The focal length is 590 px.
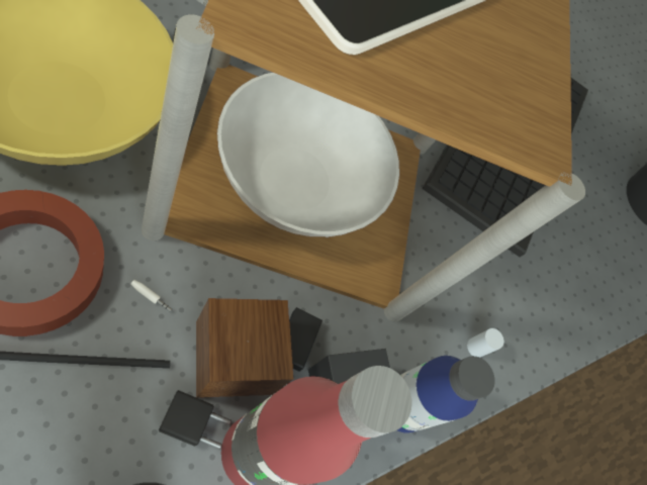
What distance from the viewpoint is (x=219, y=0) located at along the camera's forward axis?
317mm

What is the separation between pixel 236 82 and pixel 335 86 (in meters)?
0.304

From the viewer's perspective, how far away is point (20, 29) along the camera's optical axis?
0.529m

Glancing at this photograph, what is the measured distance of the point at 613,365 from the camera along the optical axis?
1538 mm

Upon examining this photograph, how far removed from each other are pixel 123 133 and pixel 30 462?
0.897ft

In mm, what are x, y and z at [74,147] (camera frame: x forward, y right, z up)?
(510, -216, 83)

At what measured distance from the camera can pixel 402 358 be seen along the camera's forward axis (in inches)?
21.33

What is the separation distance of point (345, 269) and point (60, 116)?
0.289m

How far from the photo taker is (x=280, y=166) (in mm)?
569

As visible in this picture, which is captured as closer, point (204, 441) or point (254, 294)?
point (204, 441)

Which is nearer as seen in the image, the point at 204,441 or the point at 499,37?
the point at 499,37

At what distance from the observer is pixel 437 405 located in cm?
44.0

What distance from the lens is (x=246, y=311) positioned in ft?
1.455

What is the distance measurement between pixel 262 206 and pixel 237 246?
4.3 centimetres

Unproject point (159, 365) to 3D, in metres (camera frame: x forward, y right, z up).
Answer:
(0.460, -0.128, -0.096)

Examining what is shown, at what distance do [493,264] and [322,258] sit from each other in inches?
7.73

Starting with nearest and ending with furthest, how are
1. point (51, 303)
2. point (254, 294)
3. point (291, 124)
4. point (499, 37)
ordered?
point (499, 37), point (51, 303), point (254, 294), point (291, 124)

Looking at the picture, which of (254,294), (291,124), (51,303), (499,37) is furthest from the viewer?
(291,124)

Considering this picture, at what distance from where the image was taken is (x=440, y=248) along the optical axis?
1.998ft

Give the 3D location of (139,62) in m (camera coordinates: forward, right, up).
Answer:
(0.549, -0.172, 0.168)

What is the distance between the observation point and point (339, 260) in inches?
21.77

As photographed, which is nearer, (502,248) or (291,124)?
(502,248)

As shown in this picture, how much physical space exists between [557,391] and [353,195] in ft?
3.636
